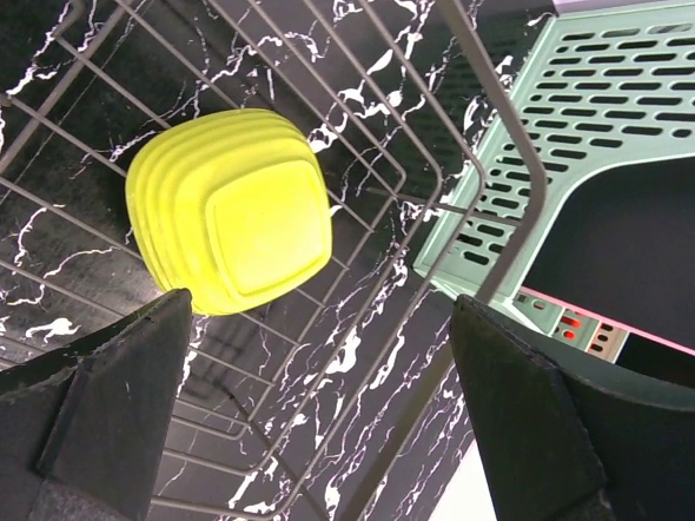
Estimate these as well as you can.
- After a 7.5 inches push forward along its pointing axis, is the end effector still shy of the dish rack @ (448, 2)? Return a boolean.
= False
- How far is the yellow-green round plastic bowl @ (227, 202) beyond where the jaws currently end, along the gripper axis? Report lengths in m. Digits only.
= 0.058
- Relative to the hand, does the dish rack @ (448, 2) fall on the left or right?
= right
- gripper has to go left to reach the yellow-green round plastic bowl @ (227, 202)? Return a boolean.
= True
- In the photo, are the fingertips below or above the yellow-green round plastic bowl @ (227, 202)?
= Below
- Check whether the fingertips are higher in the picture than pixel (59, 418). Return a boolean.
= True
